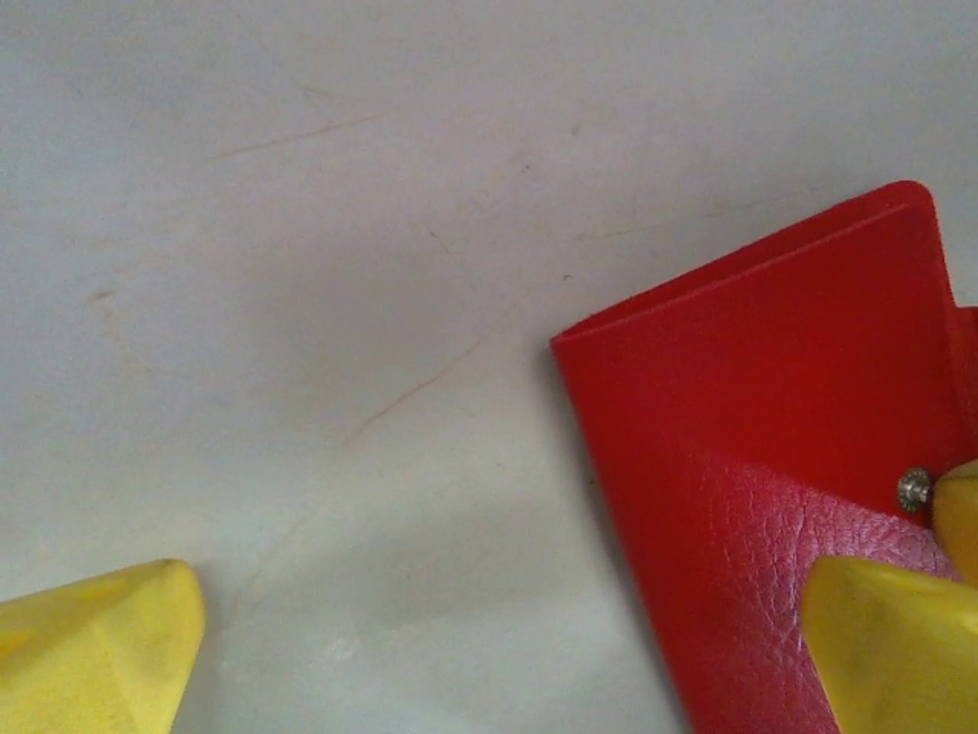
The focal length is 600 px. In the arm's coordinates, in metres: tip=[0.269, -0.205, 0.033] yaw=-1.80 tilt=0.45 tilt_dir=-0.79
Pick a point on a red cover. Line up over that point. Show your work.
Red cover: at (758, 396)
Going straight down, the gripper lands at: (477, 552)
Gap right in the picture ≈ 0.048 m
Gap up in the picture ≈ 0.029 m
Picture right, in the arm's axes = (cos(yaw), sin(yaw)) = (cos(-1.80), sin(-1.80)) = (-0.227, -0.974)
Picture up, in the arm's axes = (-sin(yaw), cos(yaw)) = (0.974, -0.227)
Move = gap right × picture right + gap up × picture up = 0.048 × (-0.227, -0.974) + 0.029 × (0.974, -0.227) = (0.017, -0.053) m
New position = tip + move = (0.269, -0.205) + (0.017, -0.053) = (0.286, -0.258) m
Distance to move = √(0.017² + (-0.053)²) = 0.056 m
Lined up before the move (within 0.02 m)? 0.056 ≥ 0.02, so no
